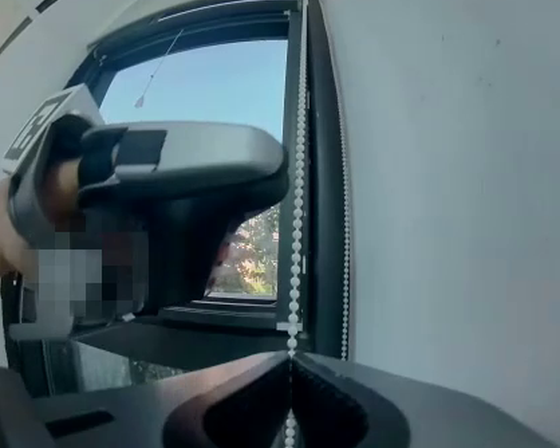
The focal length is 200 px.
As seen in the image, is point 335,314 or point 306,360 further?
point 335,314

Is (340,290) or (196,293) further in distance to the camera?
(340,290)

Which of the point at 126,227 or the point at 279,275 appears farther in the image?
the point at 279,275

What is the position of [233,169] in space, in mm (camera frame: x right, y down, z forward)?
(-21, -25, 90)

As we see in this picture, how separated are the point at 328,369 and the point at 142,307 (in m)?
0.116

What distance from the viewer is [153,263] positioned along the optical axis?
0.373ft

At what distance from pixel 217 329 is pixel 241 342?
0.037 metres

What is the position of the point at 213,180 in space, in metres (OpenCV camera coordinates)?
(-0.030, -0.020, 0.090)

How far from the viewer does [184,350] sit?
0.774 feet

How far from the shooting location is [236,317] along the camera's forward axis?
232 mm

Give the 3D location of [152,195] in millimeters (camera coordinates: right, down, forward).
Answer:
(-58, -14, 86)

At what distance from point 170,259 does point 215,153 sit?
0.237 feet

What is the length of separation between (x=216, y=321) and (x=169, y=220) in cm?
17.3

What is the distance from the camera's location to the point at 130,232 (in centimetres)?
10.6

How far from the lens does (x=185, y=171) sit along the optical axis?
0.083 m

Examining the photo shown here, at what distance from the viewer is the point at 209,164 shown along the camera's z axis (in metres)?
0.086

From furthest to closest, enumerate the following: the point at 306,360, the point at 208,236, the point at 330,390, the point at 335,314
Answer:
the point at 335,314 → the point at 208,236 → the point at 306,360 → the point at 330,390

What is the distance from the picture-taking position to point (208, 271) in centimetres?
12.2

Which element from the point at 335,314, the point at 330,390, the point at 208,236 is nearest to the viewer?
the point at 330,390

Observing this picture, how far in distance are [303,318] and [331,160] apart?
0.660ft

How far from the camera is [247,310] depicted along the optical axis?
0.826ft

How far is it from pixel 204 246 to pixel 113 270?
0.056 m

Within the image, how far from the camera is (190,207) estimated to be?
11.3 centimetres
